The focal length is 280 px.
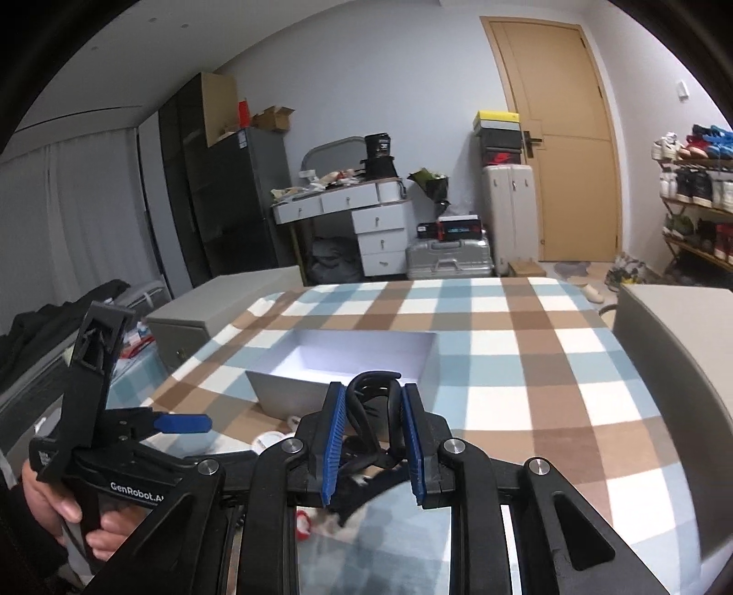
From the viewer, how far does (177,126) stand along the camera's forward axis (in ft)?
5.90

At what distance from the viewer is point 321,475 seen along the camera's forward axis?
0.226 feet

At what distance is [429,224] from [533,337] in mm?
1396

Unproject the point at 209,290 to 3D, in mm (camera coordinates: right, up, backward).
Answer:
(-518, 86, -776)

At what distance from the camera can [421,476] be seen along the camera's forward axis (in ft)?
0.23

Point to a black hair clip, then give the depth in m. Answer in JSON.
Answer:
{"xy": [371, 393], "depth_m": 0.135}

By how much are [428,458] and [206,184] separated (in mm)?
2699

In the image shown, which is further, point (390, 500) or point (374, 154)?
point (374, 154)

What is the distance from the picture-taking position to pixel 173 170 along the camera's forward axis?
2.04 m

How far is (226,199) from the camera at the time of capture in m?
1.96

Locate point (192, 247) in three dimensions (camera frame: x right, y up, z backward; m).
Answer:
(-1.859, 0.722, -2.395)

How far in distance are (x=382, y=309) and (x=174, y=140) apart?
3.03 m

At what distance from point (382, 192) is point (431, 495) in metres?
1.83

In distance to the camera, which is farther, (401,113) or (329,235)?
(329,235)

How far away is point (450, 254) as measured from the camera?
1.47 meters

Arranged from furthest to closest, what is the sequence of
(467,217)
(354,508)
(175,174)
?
(175,174) → (467,217) → (354,508)

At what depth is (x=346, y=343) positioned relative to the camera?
13.06 inches

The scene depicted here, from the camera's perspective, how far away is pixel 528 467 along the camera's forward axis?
63mm
